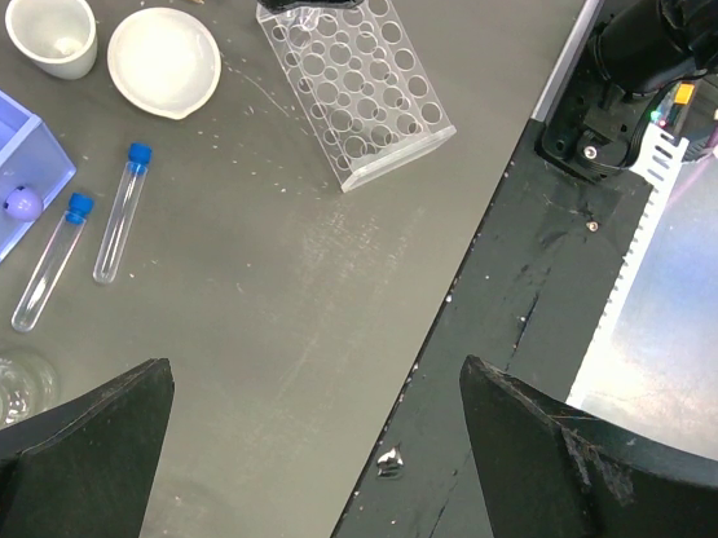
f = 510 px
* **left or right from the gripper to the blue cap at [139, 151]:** left
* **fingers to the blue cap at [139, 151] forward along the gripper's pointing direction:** 7.4 inches
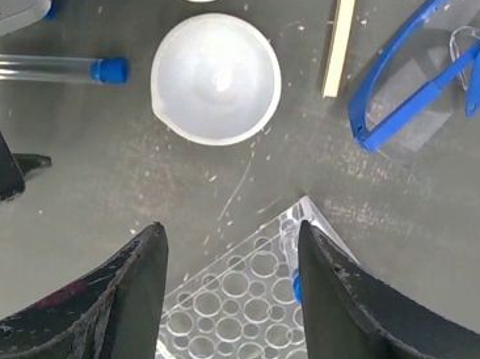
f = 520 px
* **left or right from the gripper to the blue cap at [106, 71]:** left
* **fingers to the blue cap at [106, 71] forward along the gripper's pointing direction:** 5.2 inches
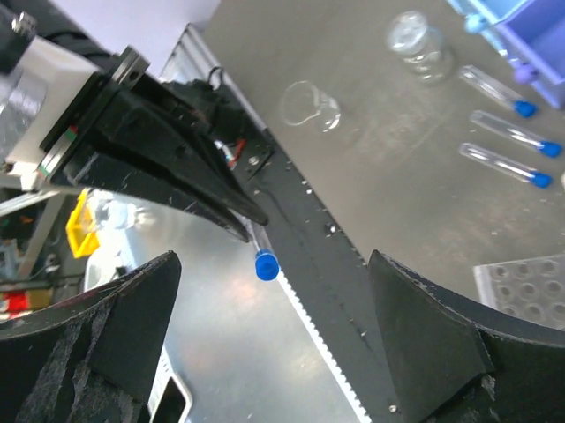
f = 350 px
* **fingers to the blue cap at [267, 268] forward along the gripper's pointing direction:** 0.8 inches
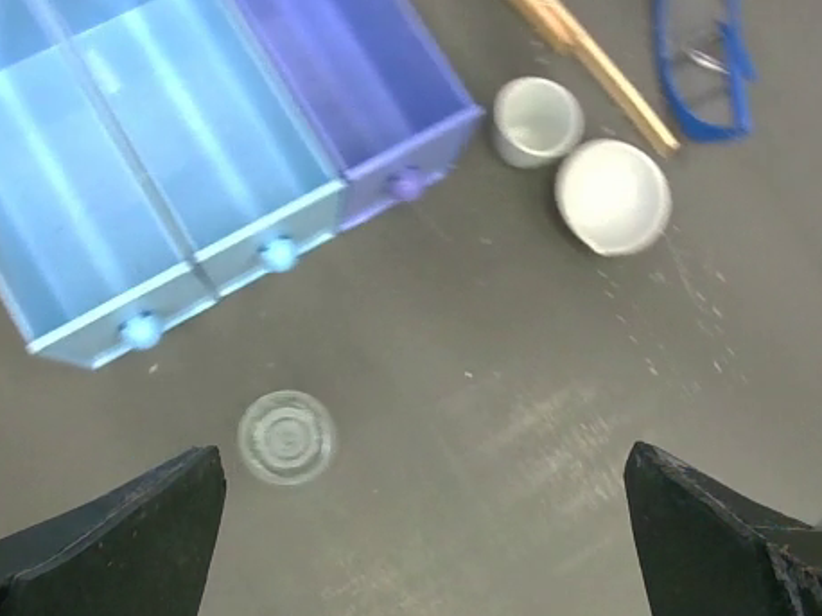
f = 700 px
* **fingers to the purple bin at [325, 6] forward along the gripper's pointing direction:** 13.4 inches
